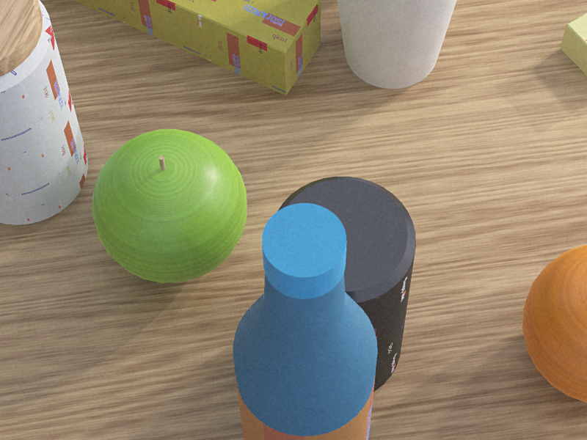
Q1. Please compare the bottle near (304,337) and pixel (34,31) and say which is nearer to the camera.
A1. The bottle near (304,337).

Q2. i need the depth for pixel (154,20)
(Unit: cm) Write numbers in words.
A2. Seventy-eight centimetres.

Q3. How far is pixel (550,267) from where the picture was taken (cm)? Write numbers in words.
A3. Sixty-five centimetres.

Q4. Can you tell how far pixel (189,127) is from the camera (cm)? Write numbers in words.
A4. Seventy-seven centimetres.

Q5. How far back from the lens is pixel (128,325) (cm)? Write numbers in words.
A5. Seventy centimetres.

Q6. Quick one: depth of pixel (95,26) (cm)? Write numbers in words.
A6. Eighty centimetres.

